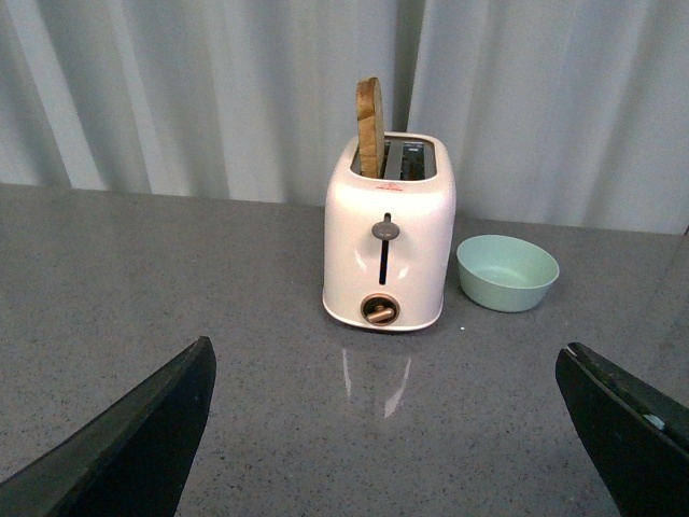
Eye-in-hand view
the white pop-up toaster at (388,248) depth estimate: 38.9 centimeters
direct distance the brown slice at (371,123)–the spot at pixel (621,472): 38.2 centimeters
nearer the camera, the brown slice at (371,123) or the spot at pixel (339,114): the brown slice at (371,123)
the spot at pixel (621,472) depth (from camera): 8.1 centimeters
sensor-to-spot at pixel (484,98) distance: 62.8 centimeters
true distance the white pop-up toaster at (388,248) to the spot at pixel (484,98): 37.1 centimeters
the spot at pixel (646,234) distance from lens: 69.1 centimeters
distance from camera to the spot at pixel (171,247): 62.4 centimeters
